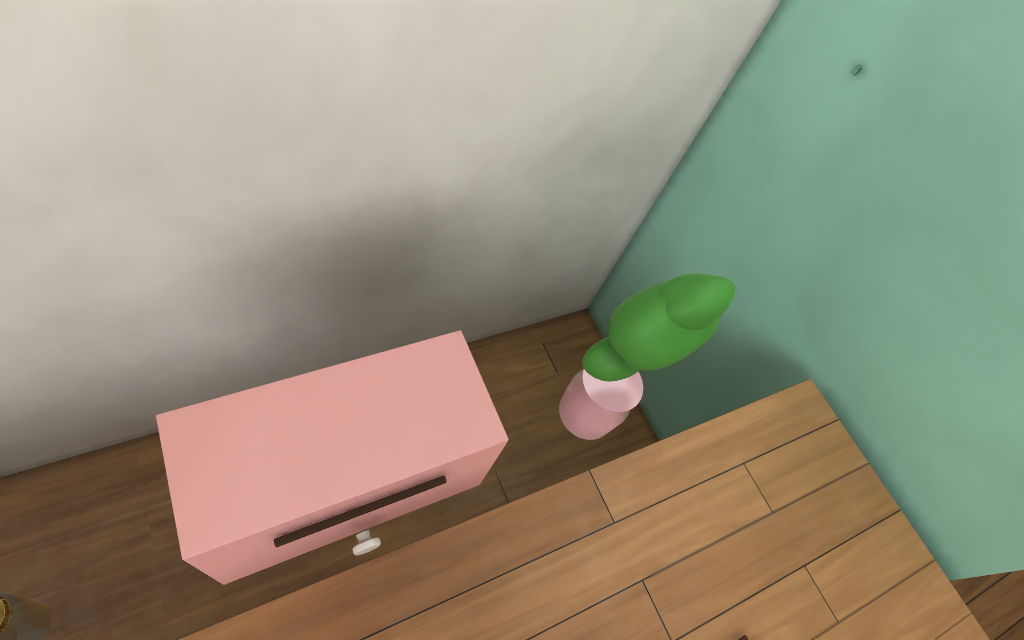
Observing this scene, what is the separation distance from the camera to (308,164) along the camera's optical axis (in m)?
1.14

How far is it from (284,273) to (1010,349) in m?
1.48

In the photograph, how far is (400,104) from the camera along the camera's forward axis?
3.622 feet

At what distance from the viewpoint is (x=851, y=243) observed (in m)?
1.29

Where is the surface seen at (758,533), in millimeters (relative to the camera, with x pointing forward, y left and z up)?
(1185, -496, -429)

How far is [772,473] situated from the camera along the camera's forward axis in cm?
126.1

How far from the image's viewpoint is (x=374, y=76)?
40.46 inches

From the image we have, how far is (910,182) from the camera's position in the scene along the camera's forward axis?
1.14 m

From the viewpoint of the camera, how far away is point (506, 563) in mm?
1052

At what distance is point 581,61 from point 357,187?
1.743ft

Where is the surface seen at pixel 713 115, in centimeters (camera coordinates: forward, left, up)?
(154.4, -52.8, 53.6)

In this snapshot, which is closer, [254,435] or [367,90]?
[254,435]

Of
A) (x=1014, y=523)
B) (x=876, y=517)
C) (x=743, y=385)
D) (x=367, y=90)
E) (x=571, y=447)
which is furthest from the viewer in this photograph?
(x=571, y=447)

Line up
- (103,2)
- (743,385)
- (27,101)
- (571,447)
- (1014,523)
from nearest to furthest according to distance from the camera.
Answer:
(103,2) < (27,101) < (1014,523) < (743,385) < (571,447)

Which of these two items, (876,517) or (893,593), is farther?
(876,517)

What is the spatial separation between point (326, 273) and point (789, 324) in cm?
117.1

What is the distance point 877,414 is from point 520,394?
3.711ft

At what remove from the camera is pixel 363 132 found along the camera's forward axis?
44.30 inches

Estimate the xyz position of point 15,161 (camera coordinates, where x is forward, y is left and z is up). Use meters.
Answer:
(0.894, 0.753, 0.241)

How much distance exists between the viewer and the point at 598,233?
6.152 ft

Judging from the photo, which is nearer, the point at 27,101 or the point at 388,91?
the point at 27,101

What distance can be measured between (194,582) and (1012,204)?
206.0 centimetres

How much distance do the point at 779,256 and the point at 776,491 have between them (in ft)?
1.89
